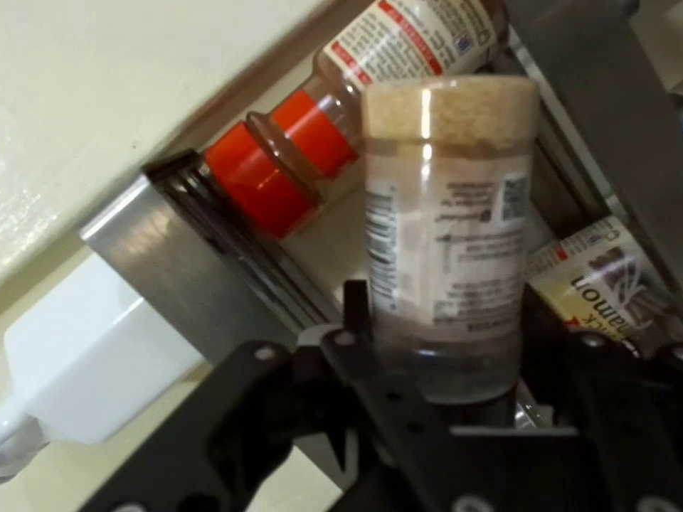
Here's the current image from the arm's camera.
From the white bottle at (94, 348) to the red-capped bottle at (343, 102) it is 12cm.
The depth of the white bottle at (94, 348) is 18cm.
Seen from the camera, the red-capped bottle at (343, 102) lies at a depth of 18cm.
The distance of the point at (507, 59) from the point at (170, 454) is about 17cm.
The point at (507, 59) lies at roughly 19cm from the camera.
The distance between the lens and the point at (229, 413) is 10cm.
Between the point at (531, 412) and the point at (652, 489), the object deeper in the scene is the point at (531, 412).
